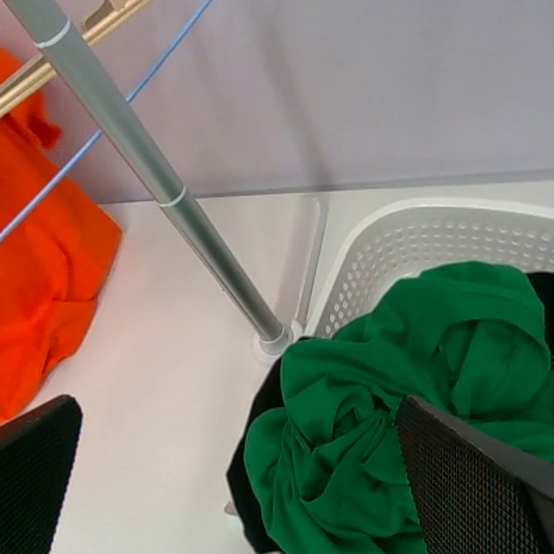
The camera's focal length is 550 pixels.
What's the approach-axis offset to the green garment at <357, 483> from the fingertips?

0.066 meters

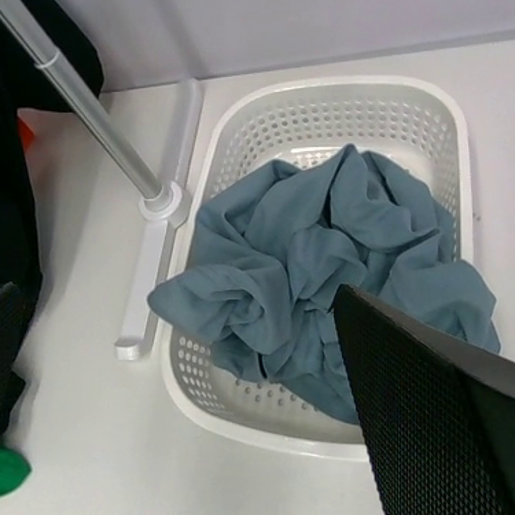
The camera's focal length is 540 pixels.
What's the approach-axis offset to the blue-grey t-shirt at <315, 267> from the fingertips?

0.159 meters

